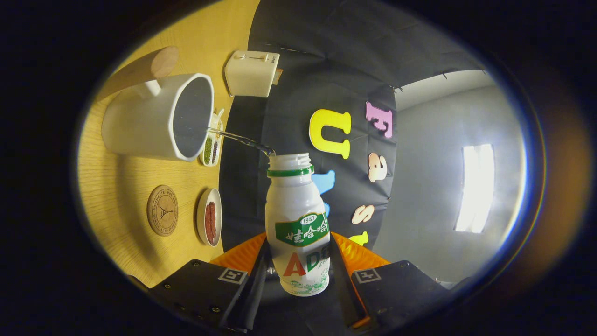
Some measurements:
farther from camera (the small dish at x=209, y=217 vs the white bottle at x=297, y=224) = The small dish.
pixel x=257, y=122 distance to camera = 779 mm.
depth reading for the cream toaster at x=252, y=73 = 373 mm.
Euclidean the small dish at x=209, y=217–the cream toaster at x=252, y=73 = 519 mm.
camera-to-pixel x=282, y=119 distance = 828 mm.
camera-to-pixel x=430, y=143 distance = 1521 mm.
